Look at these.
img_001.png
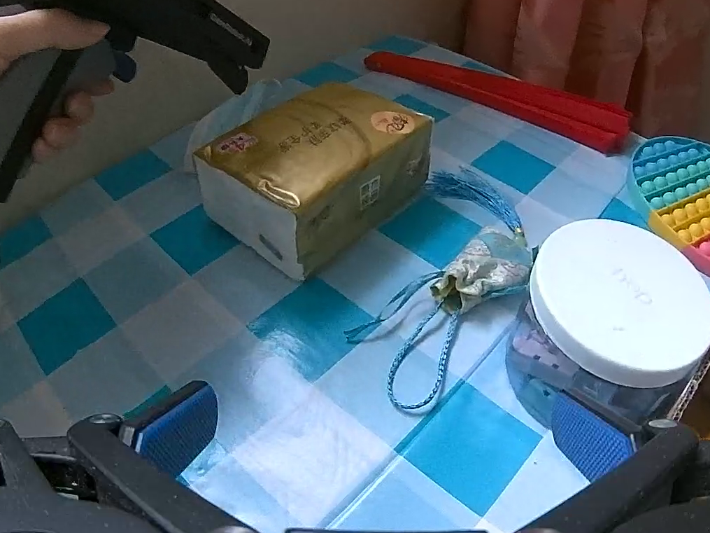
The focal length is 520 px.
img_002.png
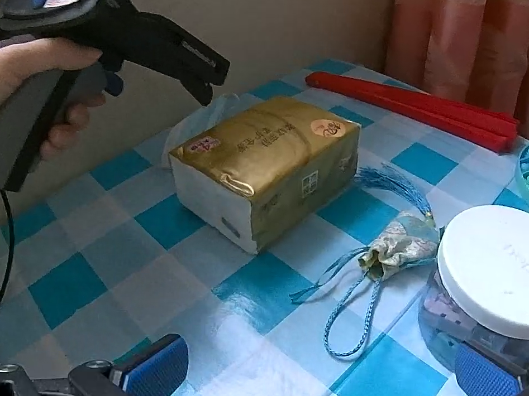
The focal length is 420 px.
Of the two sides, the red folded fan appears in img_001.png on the right.
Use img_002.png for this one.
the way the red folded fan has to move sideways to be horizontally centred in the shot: left.
